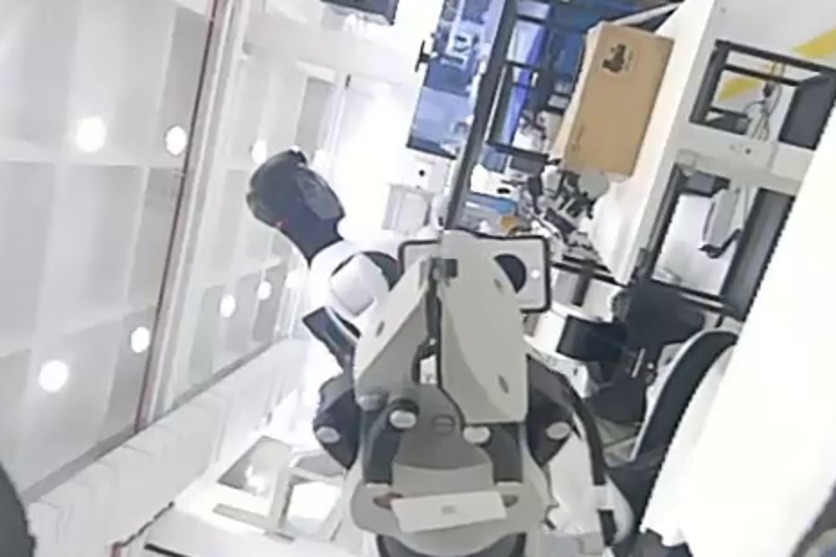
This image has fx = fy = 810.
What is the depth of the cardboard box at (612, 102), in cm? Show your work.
Real span ≈ 32.8 cm
Endpoints: (592, 171), (635, 27)
Apparent span = √((635 - 592)² + (171 - 27)²) = 150 px
Distance = focal length × real span / apparent span = 810 × 32.8 / 150 = 177.1 cm
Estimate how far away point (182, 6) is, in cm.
478.2
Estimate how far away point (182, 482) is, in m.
5.353
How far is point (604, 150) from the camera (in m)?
1.781
